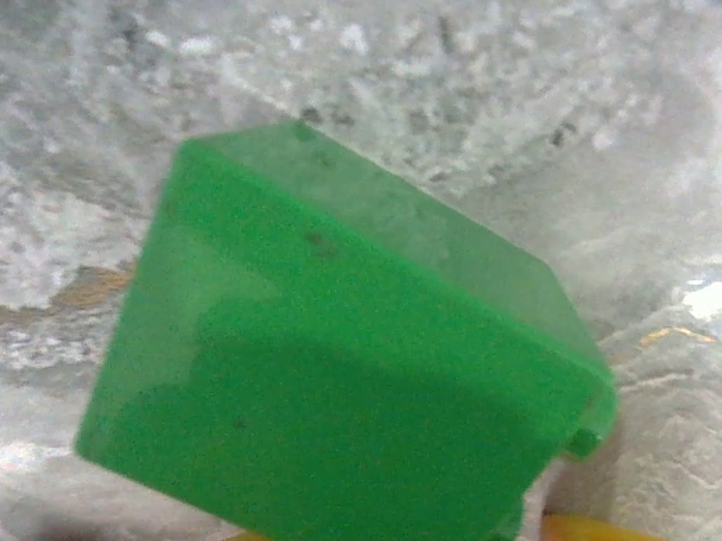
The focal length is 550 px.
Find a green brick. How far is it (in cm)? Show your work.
Position in the image: (343, 370)
Endpoints: (138, 267), (560, 451)
Size in the image = sqrt((560 - 138)**2 + (451 - 267)**2) = 460 px
Actual size ~ 3.7 cm
Distance from the camera = focal length * actual size / size in the image = 550 * 3.7 / 460 = 4.4 cm
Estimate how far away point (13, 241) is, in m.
0.07
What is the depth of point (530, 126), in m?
0.07
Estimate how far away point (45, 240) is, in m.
0.07
